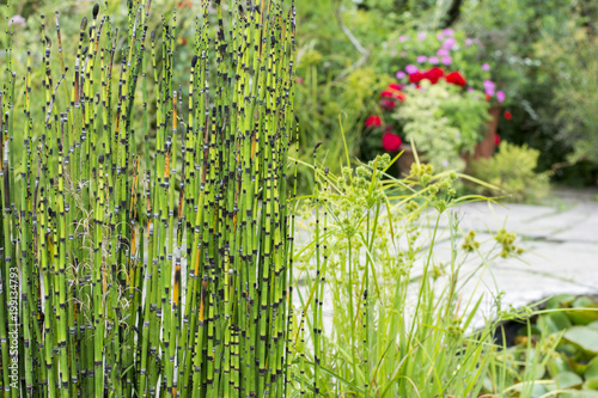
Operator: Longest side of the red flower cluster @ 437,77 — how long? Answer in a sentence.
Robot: The object referred to as the red flower cluster @ 437,77 is roughly 30 cm long.
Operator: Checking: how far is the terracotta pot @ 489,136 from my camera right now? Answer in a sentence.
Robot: From where the picture was taken, the terracotta pot @ 489,136 is about 489 cm away.
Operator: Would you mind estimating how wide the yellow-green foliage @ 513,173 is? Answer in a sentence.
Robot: The yellow-green foliage @ 513,173 is roughly 43 cm across.
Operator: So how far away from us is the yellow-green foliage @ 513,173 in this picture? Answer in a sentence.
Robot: From where the picture was taken, the yellow-green foliage @ 513,173 is about 457 cm away.
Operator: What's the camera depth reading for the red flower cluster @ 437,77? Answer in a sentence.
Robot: From where the picture was taken, the red flower cluster @ 437,77 is about 450 cm away.
